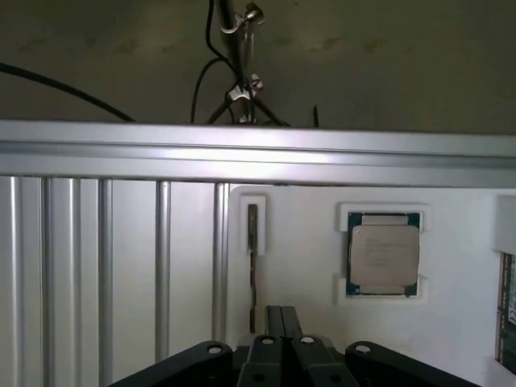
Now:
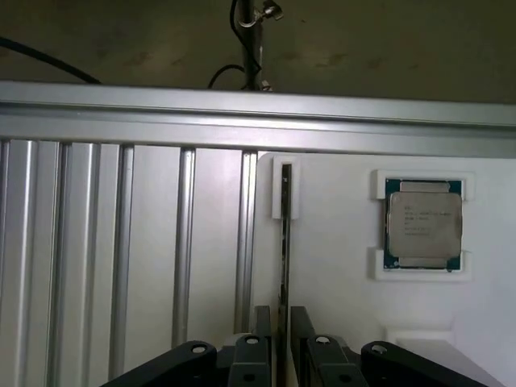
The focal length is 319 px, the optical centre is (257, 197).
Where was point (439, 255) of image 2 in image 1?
[397, 283]
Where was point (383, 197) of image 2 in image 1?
[346, 229]
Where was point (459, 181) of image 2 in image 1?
[417, 214]
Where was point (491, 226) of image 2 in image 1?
[448, 253]
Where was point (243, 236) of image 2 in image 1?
[217, 263]
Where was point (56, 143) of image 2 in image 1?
[38, 179]
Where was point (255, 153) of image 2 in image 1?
[228, 184]
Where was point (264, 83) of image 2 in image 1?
[253, 76]
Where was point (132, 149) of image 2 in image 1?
[111, 182]
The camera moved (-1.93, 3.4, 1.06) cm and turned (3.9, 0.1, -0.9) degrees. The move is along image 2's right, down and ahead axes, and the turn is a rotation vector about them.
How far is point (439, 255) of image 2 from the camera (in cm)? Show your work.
In image 1: (397, 283)
Lens distortion: small
With the camera's turn undone = (397, 283) rotated by (-3.9, -0.1, 0.9) degrees = (398, 309)
Shift in y = 309 - 255 = 54 px
Pixels from centre = 309 - 197 = 112 px
Depth = (focal length * move down - pixels from centre * move ahead) / shift = (319 * 3.4 - 112 * 1.06) / 54 = (1084.6 - 118.72) / 54 = 965.88 / 54 = 17.9 cm
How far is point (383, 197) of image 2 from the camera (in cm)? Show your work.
In image 1: (346, 229)
Lens distortion: small
With the camera's turn undone = (346, 229) rotated by (-3.9, -0.1, 0.9) degrees = (346, 253)
Shift in y = 253 - 197 = 56 px
Pixels from centre = 253 - 197 = 56 px
Depth = (focal length * move down - pixels from centre * move ahead) / shift = (319 * 3.4 - 56 * 1.06) / 56 = (1084.6 - 59.36) / 56 = 1025.24 / 56 = 18.3 cm
